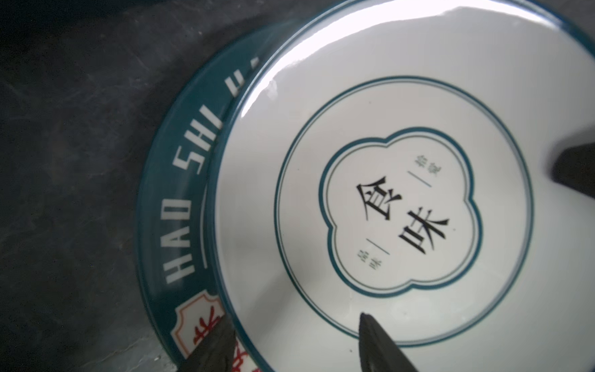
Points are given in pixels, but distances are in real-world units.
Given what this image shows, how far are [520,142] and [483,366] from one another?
115mm

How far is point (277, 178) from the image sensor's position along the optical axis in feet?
0.39

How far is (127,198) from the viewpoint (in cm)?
11.3

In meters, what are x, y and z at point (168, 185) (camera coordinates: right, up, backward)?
(-0.057, 0.000, -0.099)

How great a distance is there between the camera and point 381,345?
7.1cm

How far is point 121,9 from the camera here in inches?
4.46

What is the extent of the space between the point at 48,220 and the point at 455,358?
0.22 metres

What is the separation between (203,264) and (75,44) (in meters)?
0.11

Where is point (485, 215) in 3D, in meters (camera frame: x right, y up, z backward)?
(0.104, -0.015, -0.124)

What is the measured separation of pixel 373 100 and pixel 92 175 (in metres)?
0.14

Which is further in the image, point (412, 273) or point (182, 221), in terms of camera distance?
point (412, 273)

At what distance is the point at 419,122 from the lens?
0.12 m

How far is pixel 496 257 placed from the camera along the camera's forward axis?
123 millimetres

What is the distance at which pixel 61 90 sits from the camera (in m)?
0.11

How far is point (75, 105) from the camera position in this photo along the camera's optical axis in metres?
0.11

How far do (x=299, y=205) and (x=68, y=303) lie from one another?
0.395 ft

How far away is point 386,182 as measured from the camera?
0.413 feet

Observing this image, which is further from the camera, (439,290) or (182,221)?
(439,290)

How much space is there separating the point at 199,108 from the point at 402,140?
4.13 inches

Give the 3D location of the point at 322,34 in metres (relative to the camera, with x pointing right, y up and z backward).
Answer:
(0.012, 0.067, -0.110)
